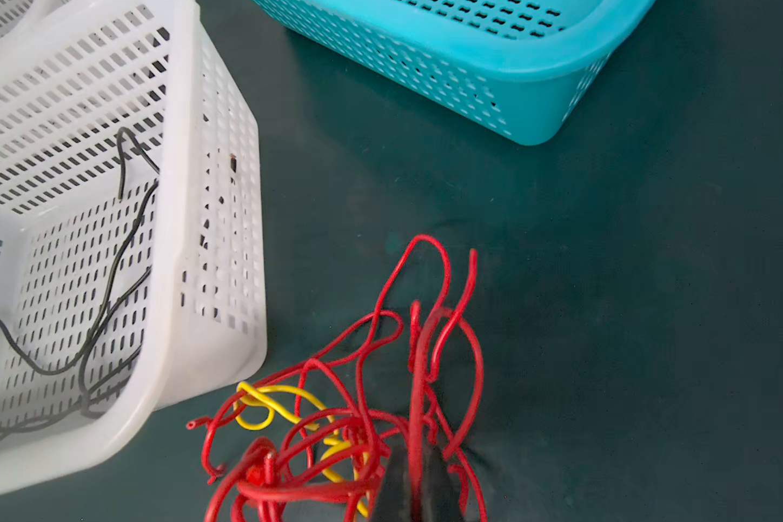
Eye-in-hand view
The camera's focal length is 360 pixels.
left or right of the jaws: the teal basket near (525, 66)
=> Right.
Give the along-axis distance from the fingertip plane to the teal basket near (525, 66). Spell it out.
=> Nine centimetres.
